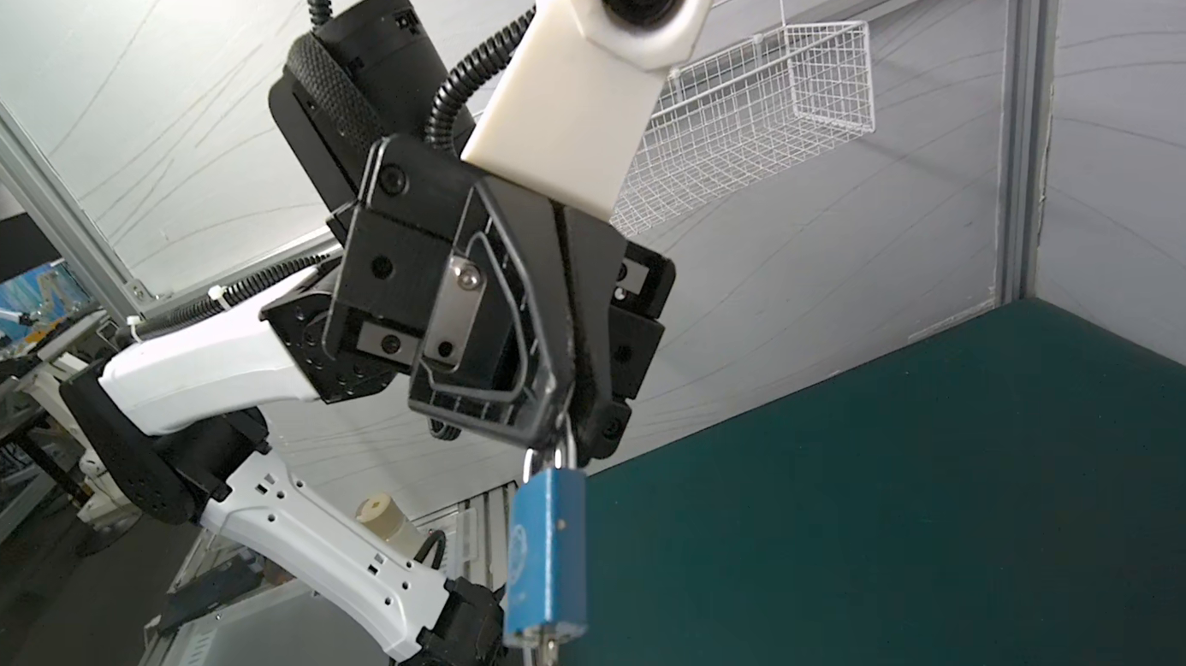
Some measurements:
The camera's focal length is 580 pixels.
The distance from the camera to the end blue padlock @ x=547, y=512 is 3.9 inches.
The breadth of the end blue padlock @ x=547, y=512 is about 0.6 inches.
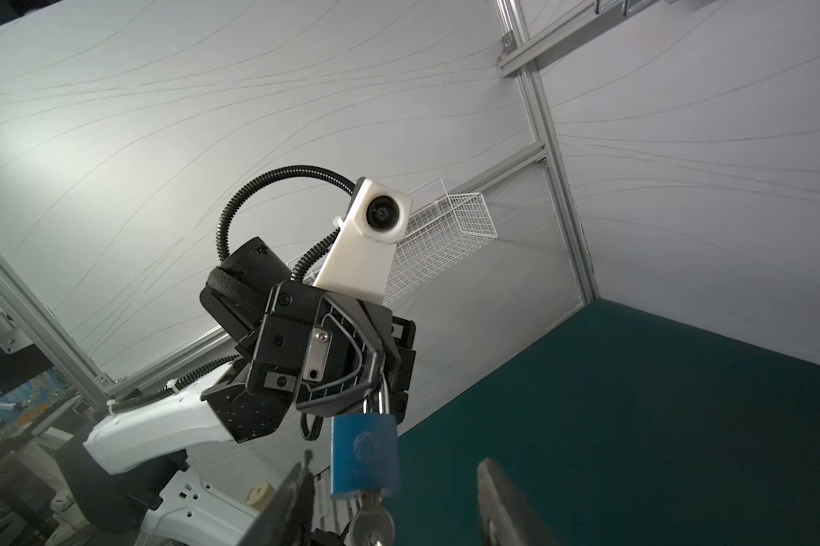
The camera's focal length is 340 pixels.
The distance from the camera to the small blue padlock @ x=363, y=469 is 4.2 inches.
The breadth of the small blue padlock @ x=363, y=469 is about 0.9 inches.
